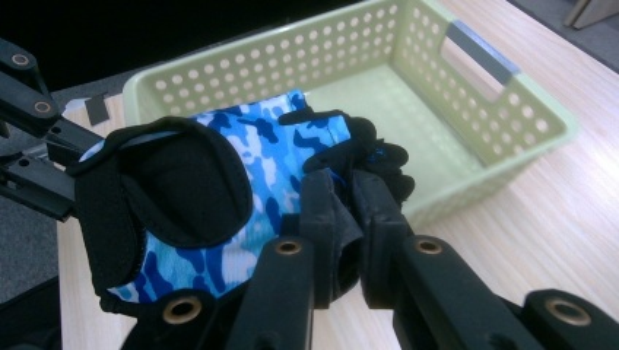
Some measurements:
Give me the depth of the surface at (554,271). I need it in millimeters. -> Roughly 247 millimeters.
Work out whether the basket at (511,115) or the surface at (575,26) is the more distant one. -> That's the surface at (575,26).
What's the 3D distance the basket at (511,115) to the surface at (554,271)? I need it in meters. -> Close to 0.128 meters.
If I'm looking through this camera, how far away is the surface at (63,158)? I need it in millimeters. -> Somewhere near 132 millimeters.
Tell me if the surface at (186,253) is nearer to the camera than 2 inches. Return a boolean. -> False
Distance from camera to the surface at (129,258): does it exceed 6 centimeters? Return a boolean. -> True
